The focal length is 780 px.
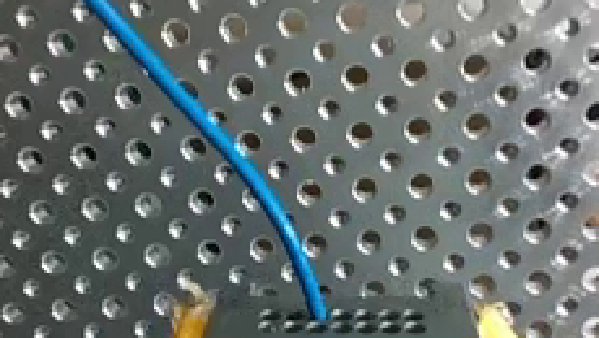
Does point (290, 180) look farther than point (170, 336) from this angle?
No

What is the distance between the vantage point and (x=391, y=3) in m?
0.262

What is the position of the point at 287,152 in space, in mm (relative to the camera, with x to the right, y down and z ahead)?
(-4, -6, 277)

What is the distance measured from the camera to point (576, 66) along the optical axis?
260 mm

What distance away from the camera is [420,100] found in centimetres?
26.8

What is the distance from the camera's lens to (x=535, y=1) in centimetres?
25.8

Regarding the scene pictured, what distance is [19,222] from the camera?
295 mm

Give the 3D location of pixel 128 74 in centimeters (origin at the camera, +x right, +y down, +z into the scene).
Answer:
(-5.9, -3.2, 27.7)

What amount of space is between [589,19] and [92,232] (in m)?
0.189

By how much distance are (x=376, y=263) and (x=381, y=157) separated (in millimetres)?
40

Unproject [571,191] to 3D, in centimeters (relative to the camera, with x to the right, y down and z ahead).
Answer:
(9.5, 0.8, 27.0)

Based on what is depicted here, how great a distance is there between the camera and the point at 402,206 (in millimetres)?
278

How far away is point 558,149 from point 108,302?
176mm

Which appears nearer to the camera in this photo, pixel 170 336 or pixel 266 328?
pixel 266 328

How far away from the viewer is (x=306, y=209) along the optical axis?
28.2 centimetres

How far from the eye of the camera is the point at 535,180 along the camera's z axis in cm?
27.8

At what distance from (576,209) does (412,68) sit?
2.99 inches

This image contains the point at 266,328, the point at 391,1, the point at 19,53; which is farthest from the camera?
the point at 19,53

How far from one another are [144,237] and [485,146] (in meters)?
0.128

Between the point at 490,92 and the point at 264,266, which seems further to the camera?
the point at 264,266

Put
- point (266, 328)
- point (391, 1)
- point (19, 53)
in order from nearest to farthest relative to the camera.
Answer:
point (266, 328), point (391, 1), point (19, 53)

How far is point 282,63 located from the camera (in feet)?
0.887

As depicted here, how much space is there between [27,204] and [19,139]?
0.024 m
